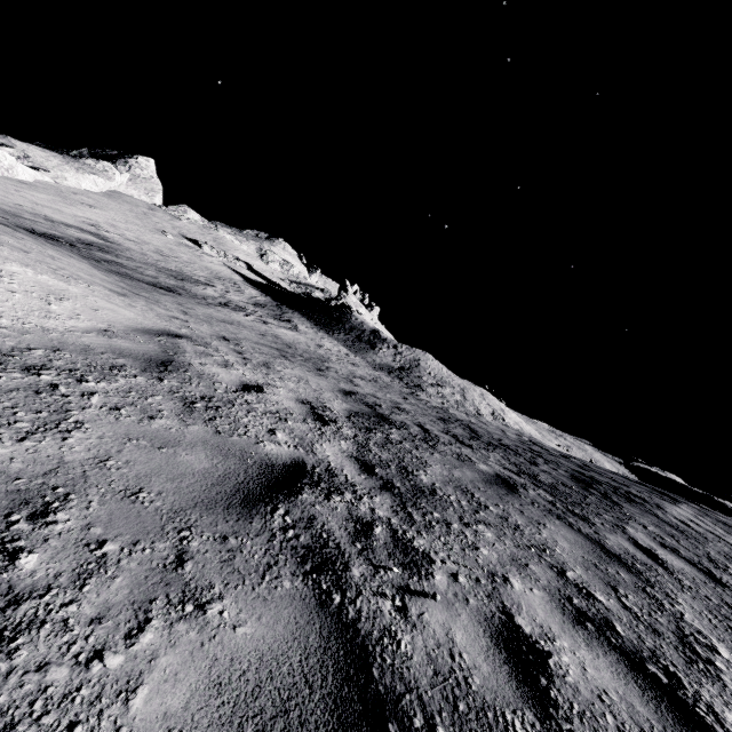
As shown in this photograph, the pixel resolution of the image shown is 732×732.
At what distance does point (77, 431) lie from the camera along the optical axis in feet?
8.11

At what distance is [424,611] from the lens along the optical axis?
2.15m

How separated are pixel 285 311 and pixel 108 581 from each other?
27.9 metres

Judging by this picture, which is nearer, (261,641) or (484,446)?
(261,641)

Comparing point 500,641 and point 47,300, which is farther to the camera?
point 47,300

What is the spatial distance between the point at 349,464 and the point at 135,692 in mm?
2815

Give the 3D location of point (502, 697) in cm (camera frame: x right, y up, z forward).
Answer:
(67, -161, 178)

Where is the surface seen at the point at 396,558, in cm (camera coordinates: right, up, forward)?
(21, -136, 258)

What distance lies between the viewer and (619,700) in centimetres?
206

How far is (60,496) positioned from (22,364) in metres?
1.87

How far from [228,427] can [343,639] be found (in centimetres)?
222

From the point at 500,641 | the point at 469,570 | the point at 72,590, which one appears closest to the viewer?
the point at 72,590

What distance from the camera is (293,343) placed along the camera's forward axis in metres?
15.8

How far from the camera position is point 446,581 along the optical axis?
253cm

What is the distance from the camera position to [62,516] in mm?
1781

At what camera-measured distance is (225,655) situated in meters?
1.46

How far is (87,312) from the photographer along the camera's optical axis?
4879 millimetres

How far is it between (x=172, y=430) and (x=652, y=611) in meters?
4.50

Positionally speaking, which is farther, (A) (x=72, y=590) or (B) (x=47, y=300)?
(B) (x=47, y=300)

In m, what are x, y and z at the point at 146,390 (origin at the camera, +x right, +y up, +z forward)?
(-2.11, -0.24, 3.53)

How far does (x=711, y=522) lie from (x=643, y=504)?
14.4 feet

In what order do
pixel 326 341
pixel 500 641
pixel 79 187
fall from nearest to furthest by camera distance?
pixel 500 641 < pixel 326 341 < pixel 79 187

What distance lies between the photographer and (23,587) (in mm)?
1404
